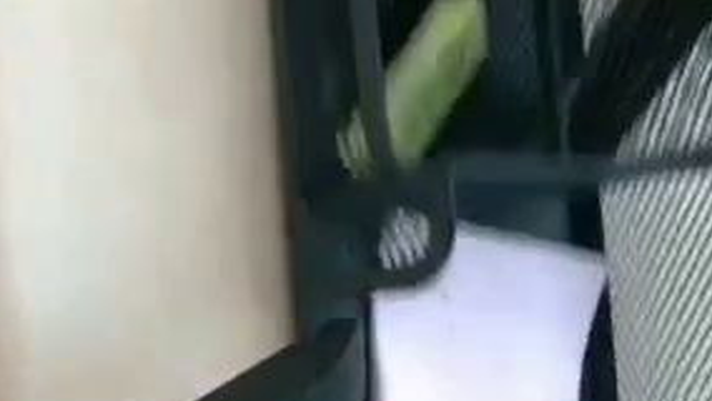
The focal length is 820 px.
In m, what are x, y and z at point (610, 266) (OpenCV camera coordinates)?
(0.072, 0.019, 0.220)

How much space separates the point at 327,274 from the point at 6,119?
6.5cm

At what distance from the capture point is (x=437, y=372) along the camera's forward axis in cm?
19.0

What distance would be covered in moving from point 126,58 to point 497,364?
0.367ft

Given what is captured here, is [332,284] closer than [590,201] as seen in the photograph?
Yes

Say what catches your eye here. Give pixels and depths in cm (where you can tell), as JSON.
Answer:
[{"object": "black mesh organizer", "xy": [680, 299]}, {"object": "yellow-green stick", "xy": [422, 73], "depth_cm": 17.5}]

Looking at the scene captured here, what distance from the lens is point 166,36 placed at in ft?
0.546

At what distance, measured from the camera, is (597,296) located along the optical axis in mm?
222

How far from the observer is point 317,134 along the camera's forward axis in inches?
6.36

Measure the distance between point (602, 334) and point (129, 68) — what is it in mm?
141

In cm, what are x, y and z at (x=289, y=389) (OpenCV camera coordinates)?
(-0.6, 1.9, 8.3)

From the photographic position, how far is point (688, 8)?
16.0 cm

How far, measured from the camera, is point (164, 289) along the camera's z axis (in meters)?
0.162

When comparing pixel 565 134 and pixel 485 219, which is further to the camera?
pixel 485 219

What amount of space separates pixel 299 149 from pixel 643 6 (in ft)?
0.262

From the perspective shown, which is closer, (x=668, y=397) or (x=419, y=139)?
(x=419, y=139)

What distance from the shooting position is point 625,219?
0.217 m

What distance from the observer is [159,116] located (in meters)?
0.164
